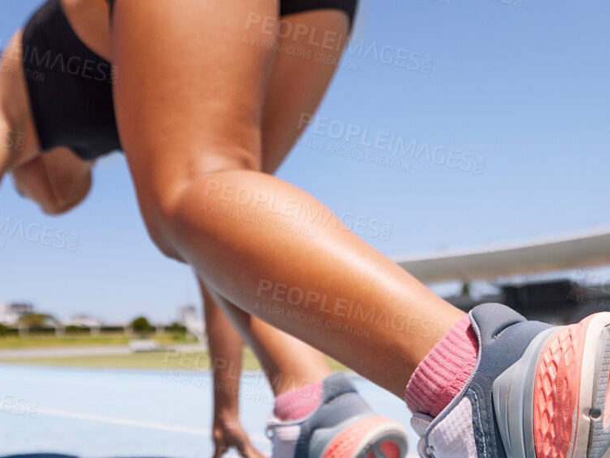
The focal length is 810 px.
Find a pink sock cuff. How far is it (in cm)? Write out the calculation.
Location: (444, 370)
Opposite edges: (416, 413), (470, 318)
Span in pixels = sqrt((470 - 416)^2 + (413 - 318)^2) = 109 px
Physical span ≈ 7.0 cm
Distance = focal length * physical span / span in pixels = 810 * 7.0 / 109 = 52.0 cm
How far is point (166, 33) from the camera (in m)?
0.690
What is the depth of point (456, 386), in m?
0.520
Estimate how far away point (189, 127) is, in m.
0.669
